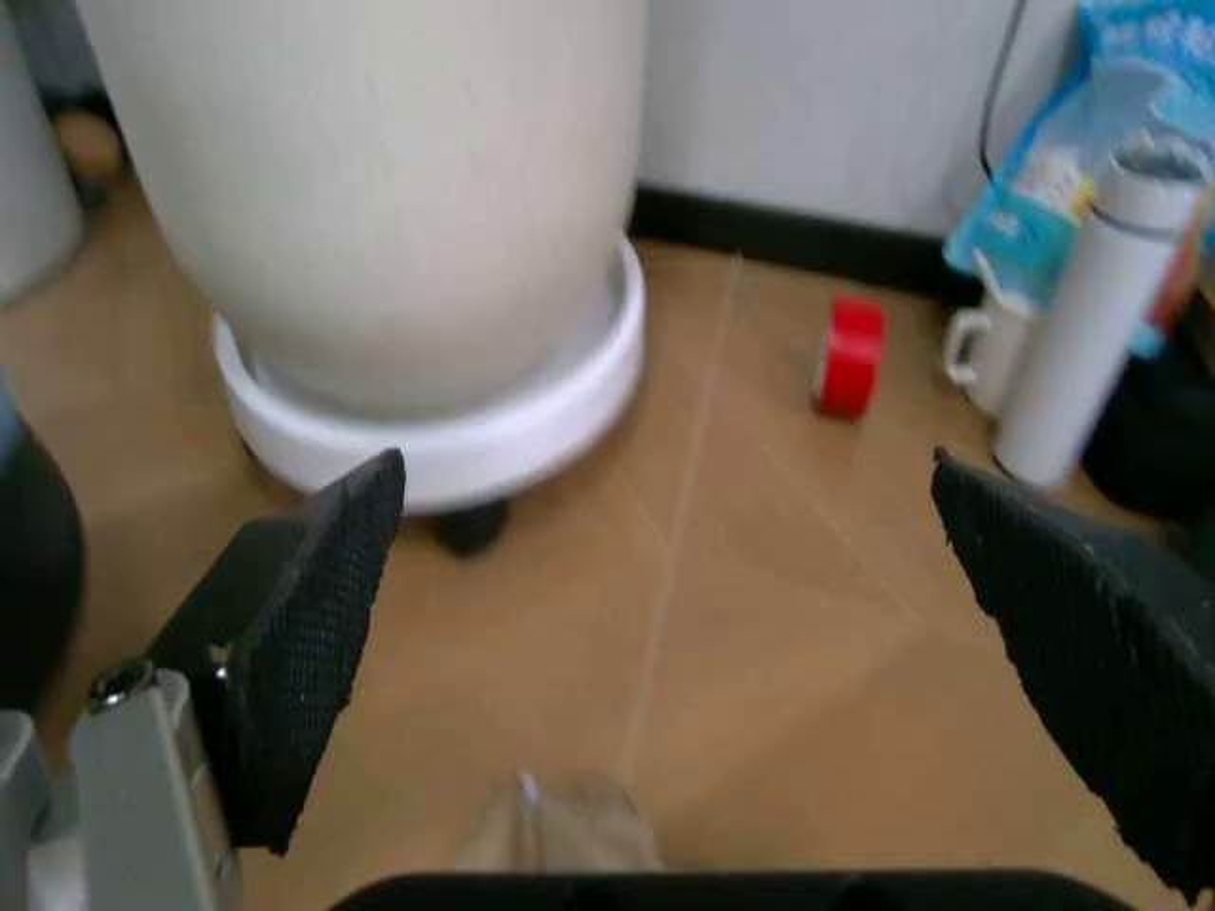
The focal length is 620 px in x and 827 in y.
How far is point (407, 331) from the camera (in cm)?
40.8
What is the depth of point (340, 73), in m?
0.329
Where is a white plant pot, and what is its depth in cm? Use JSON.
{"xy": [380, 207], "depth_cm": 36.5}
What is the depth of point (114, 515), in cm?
58.6
